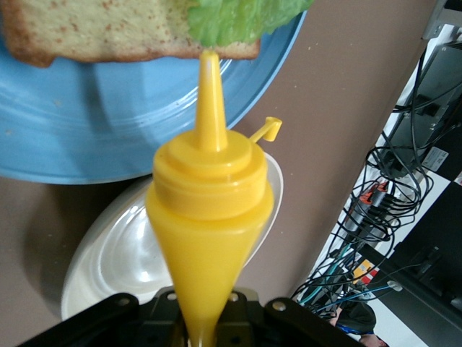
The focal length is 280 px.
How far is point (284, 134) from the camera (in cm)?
26.9
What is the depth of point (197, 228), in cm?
8.3
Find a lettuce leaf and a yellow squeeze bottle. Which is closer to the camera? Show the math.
Lettuce leaf: pixel (219, 22), depth ≈ 12.3 cm
Yellow squeeze bottle: pixel (209, 199), depth ≈ 8.1 cm
Depths: 8.1 < 12.3
Closer: yellow squeeze bottle
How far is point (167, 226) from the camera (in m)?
0.08
